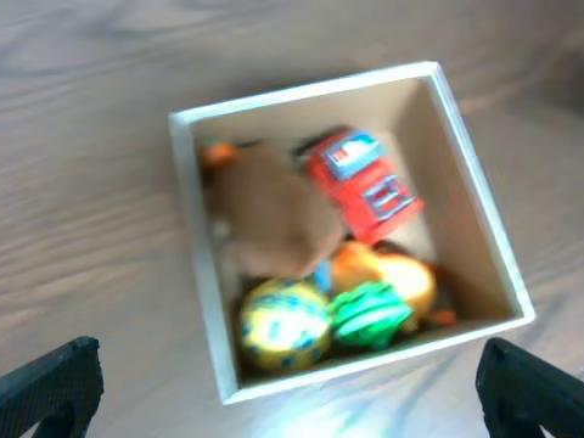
Q: how far forward must the claw go to be level with the green toy at (x=364, y=313)
A: 5.2 inches
Q: If we only count the gripper's forward direction, how far is the brown plush toy at (x=275, y=213) from the fingertips?
A: 6.5 inches
Q: Relative to where the hand is now, is the red truck at (x=365, y=183) left or right?
A: right
Q: Find the left/right offset of the orange toy at (x=397, y=274) relative to the tips of the gripper.
A: 3.2 inches right
Q: Where is the brown plush toy at (x=275, y=213) left-right relative to the gripper fingers, and how far?
A: 0.2 inches left
Q: Could you tell me how far to the left or right the container at (x=476, y=208) is from the fingers?
A: 5.0 inches right
Q: Give the along-axis distance from the fingertip plane to the yellow ball at (x=284, y=323).
A: 5.0 inches
